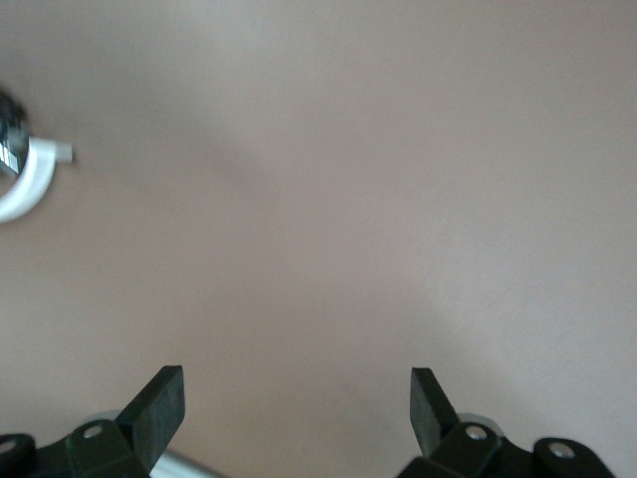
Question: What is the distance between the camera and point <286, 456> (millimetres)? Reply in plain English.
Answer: Point <286, 456> appears at a camera distance of 453 millimetres.

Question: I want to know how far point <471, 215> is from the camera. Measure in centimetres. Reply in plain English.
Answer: Along the camera's viewing axis, point <471, 215> is 39.7 centimetres out.

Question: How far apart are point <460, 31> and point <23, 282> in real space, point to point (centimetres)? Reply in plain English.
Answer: Measured in 3D, the distance from point <460, 31> to point <23, 282> is 51.4 centimetres.

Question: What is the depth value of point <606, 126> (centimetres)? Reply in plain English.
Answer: The camera sees point <606, 126> at a depth of 37.9 centimetres.

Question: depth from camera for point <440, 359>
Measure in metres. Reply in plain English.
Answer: The distance between the lens and point <440, 359> is 0.428 metres.

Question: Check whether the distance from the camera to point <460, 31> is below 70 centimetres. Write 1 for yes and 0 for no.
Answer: 1

